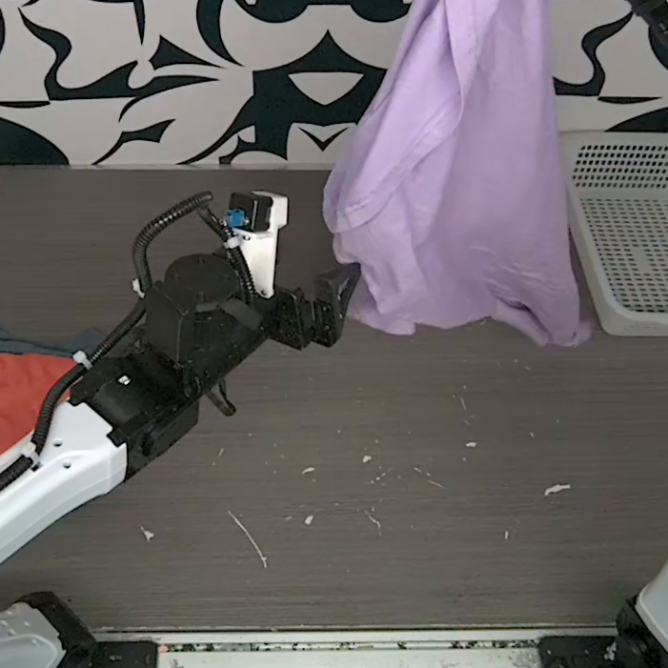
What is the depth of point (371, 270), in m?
0.695
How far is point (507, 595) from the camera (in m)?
0.809
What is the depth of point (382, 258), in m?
0.665
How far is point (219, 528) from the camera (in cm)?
85.9
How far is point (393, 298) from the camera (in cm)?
68.7
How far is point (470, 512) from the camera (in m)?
0.875
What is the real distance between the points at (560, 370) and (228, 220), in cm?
55.5
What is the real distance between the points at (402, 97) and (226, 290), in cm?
19.6
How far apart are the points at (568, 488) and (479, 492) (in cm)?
10.8
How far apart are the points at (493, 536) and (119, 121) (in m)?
0.843
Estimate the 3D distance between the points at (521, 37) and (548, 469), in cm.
58.6
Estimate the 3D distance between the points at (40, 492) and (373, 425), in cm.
52.5
